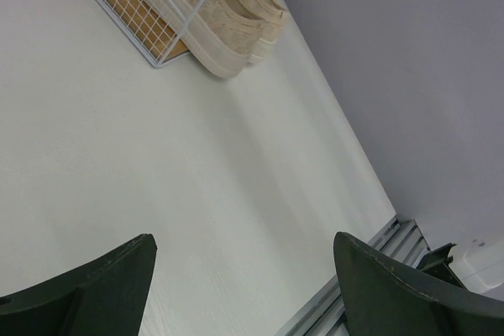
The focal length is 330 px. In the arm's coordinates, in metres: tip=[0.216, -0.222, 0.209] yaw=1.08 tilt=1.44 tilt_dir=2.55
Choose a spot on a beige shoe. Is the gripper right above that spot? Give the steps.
Beige shoe: pixel (221, 35)
Where the gripper would land: (105, 311)
Gap right in the image ≈ 0.049 m
Gap up in the image ≈ 0.344 m
Image right, in the arm's axes = (cos(yaw), sin(yaw)) = (cos(1.08), sin(1.08)) = (0.471, 0.882)
Image up, in the arm's axes = (-sin(yaw), cos(yaw)) = (-0.882, 0.471)
Move = gap right × image right + gap up × image up = 0.049 × (0.471, 0.882) + 0.344 × (-0.882, 0.471) = (-0.280, 0.205) m
New position = tip + move = (0.216, -0.222) + (-0.280, 0.205) = (-0.064, -0.017) m
Length of the move = √((-0.280)² + 0.205²) = 0.347 m
Lined up (within 0.02 m)? 0.347 ≥ 0.02, so no
